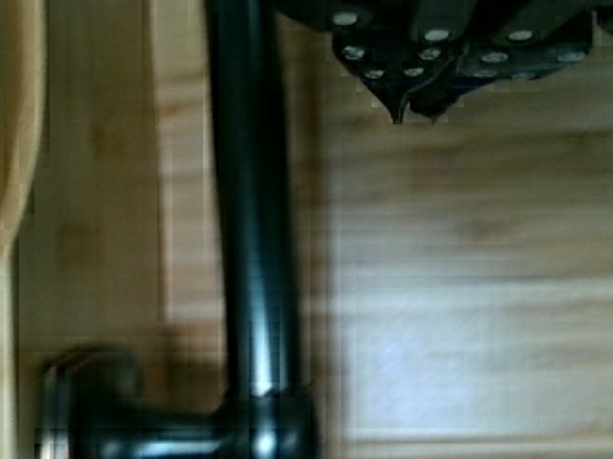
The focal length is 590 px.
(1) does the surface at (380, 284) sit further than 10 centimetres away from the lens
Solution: yes
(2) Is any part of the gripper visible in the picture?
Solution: Yes, its dark fingertips are visible at the top.
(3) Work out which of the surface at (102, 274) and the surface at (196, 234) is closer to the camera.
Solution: Looking at the surface at (102, 274) and the surface at (196, 234), what sits nearer the lens is the surface at (102, 274).
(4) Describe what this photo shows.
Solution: A shiny black bar, which looks like a handle, runs up and down in front of a light wood-grain surface. The dark tips of a gripper with metal rivets or screws come in from the top, and a curved, pale wooden-looking edge is at the far left. The picture is somewhat blurry.
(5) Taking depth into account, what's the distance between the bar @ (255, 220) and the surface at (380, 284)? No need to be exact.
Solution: As the crow flies, the bar @ (255, 220) to the surface at (380, 284) is 7 centimetres.
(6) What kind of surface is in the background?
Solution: A light wood-grain surface
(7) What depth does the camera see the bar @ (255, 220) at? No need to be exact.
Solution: The camera is separated from the bar @ (255, 220) by 16 centimetres.
